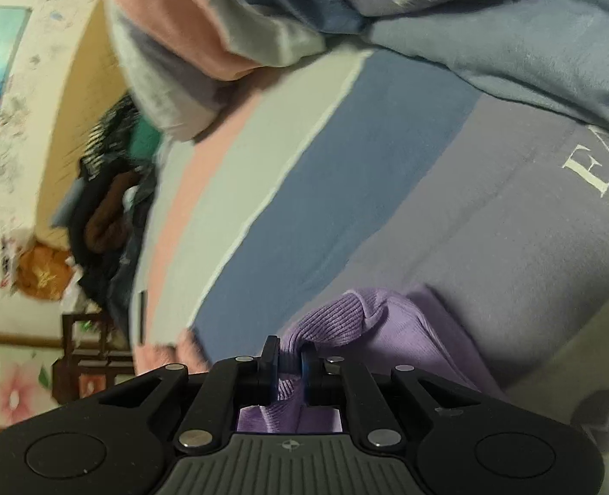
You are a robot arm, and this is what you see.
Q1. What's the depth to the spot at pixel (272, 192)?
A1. The spot at pixel (272, 192) sits 35.5 centimeters from the camera.

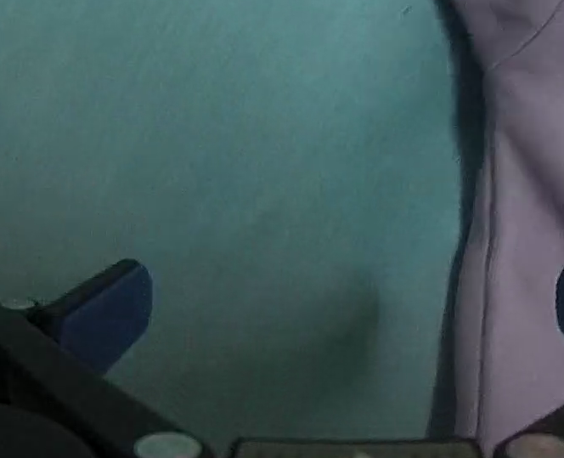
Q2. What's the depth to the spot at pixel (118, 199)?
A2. The spot at pixel (118, 199) sits 22.4 centimeters from the camera.

